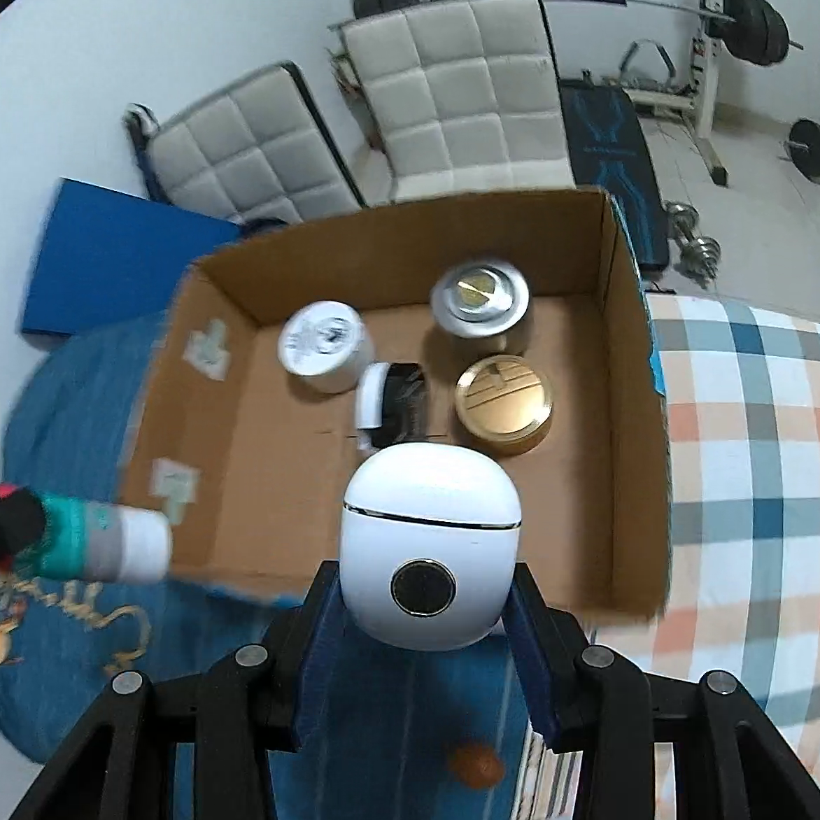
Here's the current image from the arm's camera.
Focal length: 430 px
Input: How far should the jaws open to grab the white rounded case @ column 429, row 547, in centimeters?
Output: 4.3 centimeters
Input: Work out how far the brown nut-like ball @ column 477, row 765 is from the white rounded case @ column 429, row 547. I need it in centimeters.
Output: Roughly 21.6 centimeters.
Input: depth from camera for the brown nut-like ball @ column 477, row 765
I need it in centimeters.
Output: Looks like 22.1 centimeters.
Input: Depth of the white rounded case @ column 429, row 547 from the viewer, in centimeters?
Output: It's 9.7 centimeters away.
